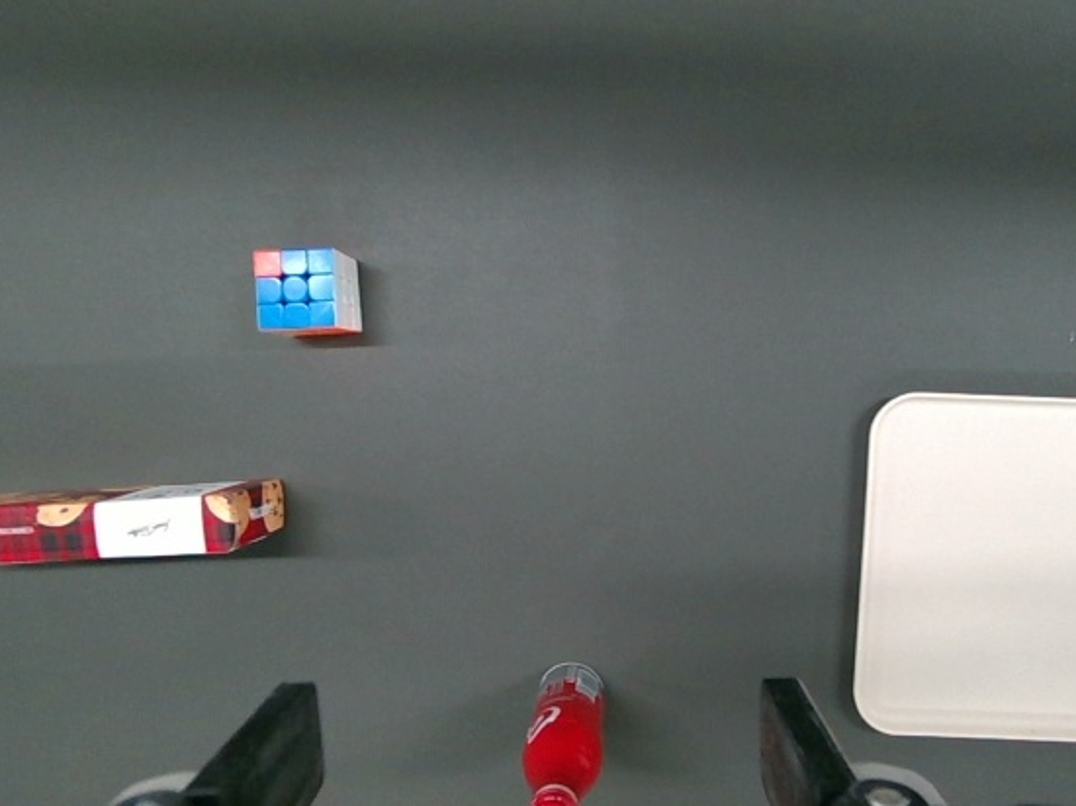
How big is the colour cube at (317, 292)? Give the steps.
Physical span ≈ 7.1 cm
Edges: (257, 292), (358, 292)
Span in the image = 358 − 257 = 101 px
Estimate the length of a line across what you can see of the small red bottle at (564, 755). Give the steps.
Physical span ≈ 5.0 cm
Edges: (523, 754), (601, 757)
Span in the image = √((601 − 523)² + (757 − 754)²) = 78 px
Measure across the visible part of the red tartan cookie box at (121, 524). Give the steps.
Physical span ≈ 4.8 cm
Edges: (119, 489), (123, 556)
Span in the image = √((123 − 119)² + (556 − 489)²) = 67 px
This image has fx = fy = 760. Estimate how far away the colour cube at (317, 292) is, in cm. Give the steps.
Depth = focal length × physical span / span in the image = 760 × 7.1 / 101 = 53.4 cm
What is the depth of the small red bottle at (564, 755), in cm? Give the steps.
Depth = focal length × physical span / span in the image = 760 × 5.0 / 78 = 48.7 cm
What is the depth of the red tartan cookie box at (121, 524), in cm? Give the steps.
Depth = focal length × physical span / span in the image = 760 × 4.8 / 67 = 54.4 cm
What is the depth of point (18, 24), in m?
0.57
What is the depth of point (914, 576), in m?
0.58
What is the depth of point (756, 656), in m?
0.59
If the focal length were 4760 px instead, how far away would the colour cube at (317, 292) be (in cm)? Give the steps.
Depth = focal length × physical span / span in the image = 4760 × 7.1 / 101 = 334.6 cm
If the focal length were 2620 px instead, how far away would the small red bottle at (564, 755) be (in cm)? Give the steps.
Depth = focal length × physical span / span in the image = 2620 × 5.0 / 78 = 167.9 cm
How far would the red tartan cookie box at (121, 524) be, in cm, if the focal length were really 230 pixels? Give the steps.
Depth = focal length × physical span / span in the image = 230 × 4.8 / 67 = 16.5 cm
